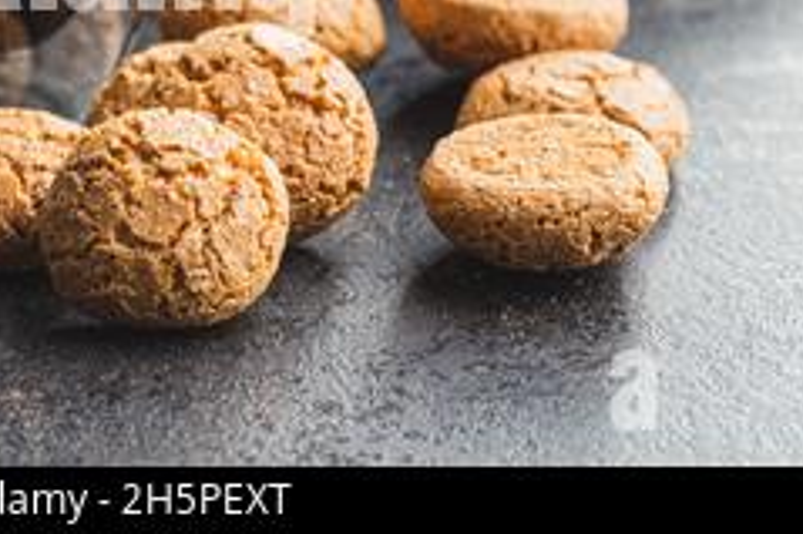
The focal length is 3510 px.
What depth does the camera see the golden brown cookie at (267, 109) at (inches)? Leave out the unit.
18.1

